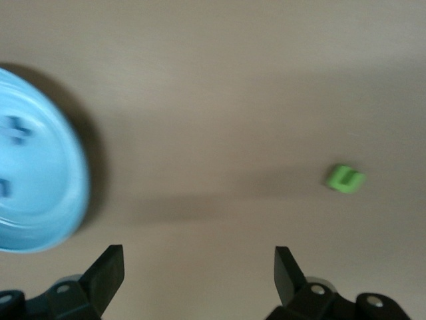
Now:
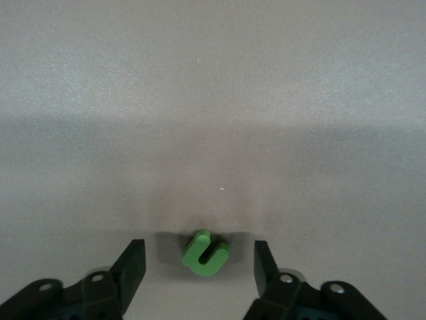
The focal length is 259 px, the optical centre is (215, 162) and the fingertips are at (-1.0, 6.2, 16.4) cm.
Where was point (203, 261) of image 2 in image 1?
[343, 183]
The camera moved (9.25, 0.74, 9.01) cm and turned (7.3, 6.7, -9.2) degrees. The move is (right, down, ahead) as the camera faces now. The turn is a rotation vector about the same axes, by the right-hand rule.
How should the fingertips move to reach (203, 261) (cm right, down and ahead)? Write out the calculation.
In image 1: (343, 183)
Lens distortion: small
Corrected for the turn = (343, 183) rotated by (-7.3, -6.7, 9.2) degrees = (302, 232)
Parallax in x = 302 - 203 = 99 px
Pixels from centre = 302 - 215 = 87 px
Depth = (focal length * move right - pixels from centre * move ahead) / parallax = (259 * 9.25 - 87 * 9.01) / 99 = (2395.75 - 783.87) / 99 = 1611.88 / 99 = 16.3 cm
Right of the camera = (x - centre x) * depth / focal length = (203 - 215) * 16.3 / 259 = -0.8 cm
Down from the camera = (y - centre y) * depth / focal length = (261 - 162) * 16.3 / 259 = 6.2 cm
From the fingertips = (right, down, depth) - fingertips = (-0.8, 6.2, 16.3) - (-1.0, 6.2, 16.4) = (0.2, 0.0, -0.1) cm
Would closing now pinch that exact spot? yes
